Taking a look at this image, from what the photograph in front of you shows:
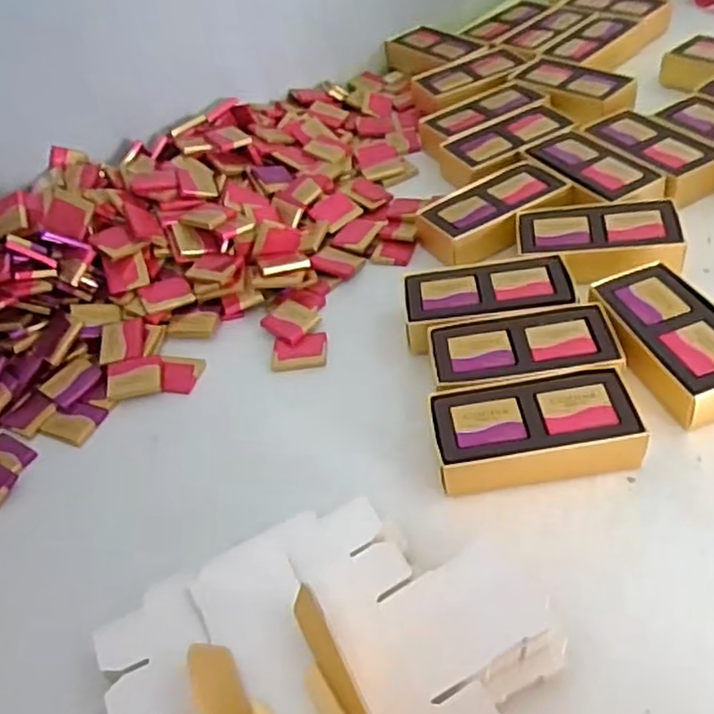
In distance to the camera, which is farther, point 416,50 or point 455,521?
point 416,50

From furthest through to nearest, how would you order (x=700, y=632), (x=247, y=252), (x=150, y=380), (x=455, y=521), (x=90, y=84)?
(x=90, y=84) → (x=247, y=252) → (x=150, y=380) → (x=455, y=521) → (x=700, y=632)

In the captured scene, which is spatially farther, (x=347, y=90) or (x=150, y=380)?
(x=347, y=90)

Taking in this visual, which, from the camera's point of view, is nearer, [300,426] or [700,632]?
[700,632]

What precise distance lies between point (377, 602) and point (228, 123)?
0.525 meters

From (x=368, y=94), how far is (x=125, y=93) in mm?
265

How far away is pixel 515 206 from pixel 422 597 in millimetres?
332

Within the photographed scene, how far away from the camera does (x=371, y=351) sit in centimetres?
50.1

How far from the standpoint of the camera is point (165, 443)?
0.472 metres

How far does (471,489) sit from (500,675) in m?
0.105

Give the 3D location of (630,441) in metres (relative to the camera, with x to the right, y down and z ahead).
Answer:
(0.150, 0.046, 0.379)

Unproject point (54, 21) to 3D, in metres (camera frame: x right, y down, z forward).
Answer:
(-0.302, -0.334, 0.708)

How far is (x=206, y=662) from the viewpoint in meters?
0.303

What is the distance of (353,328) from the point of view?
0.517 m

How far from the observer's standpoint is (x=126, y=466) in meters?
0.459

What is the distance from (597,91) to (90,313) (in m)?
0.500

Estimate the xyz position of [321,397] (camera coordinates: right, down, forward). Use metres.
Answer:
(-0.025, 0.028, 0.484)

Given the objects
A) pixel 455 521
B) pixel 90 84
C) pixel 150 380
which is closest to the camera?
pixel 455 521

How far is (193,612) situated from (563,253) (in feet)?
1.125

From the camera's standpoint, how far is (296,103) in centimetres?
75.2

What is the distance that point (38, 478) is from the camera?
0.458 m

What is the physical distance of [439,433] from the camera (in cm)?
39.7

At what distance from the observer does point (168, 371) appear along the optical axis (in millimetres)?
514
